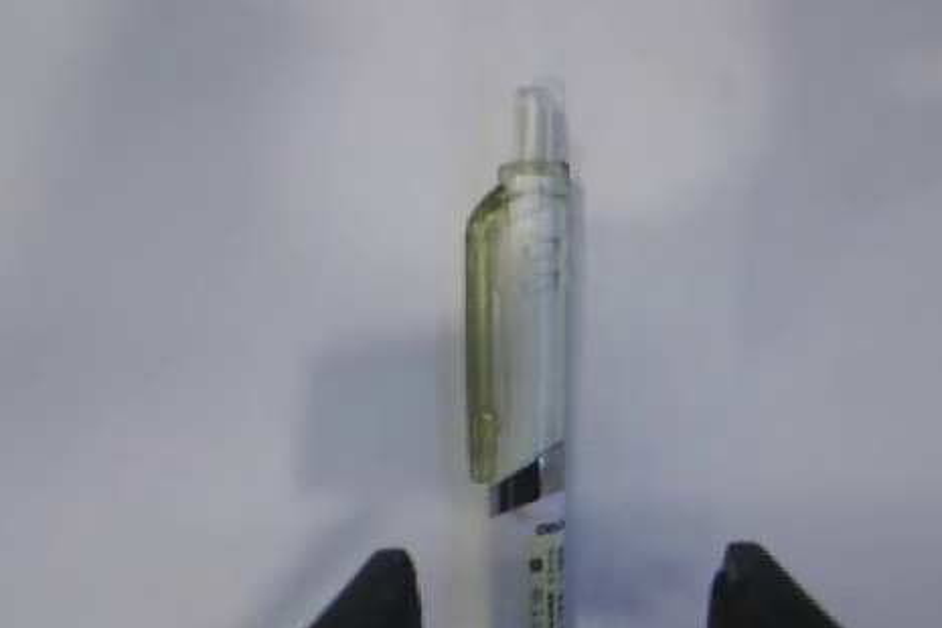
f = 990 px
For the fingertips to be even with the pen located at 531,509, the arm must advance 3 centimeters.
